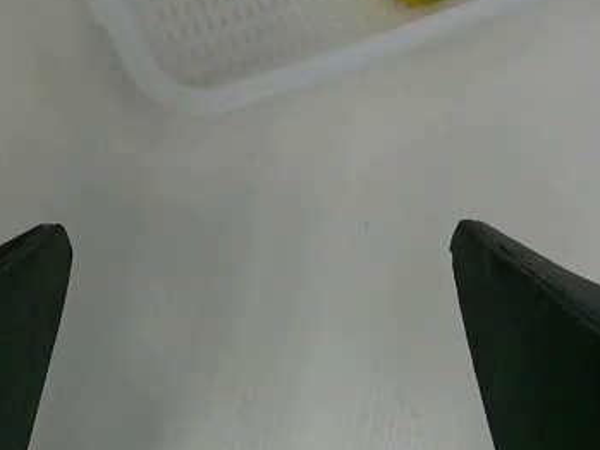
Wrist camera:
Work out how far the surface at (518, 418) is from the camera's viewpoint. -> Around 119 millimetres.
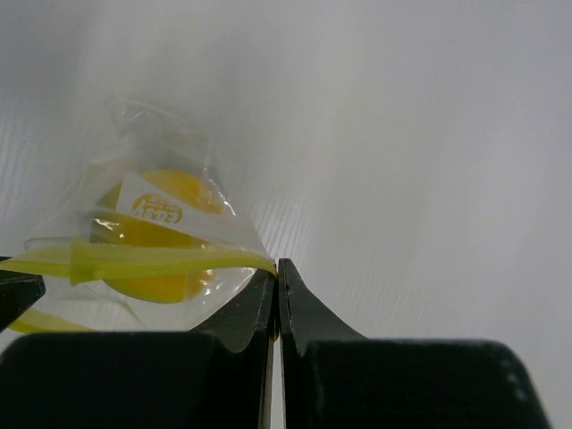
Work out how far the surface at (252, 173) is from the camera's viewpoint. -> Around 243 millimetres.
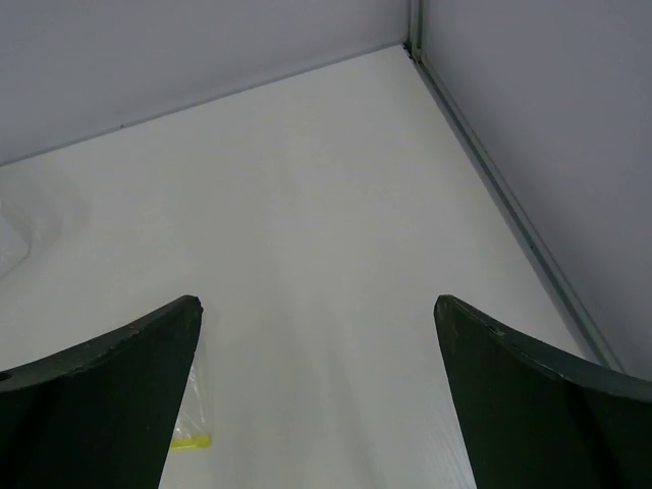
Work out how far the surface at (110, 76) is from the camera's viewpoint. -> Around 651 millimetres.
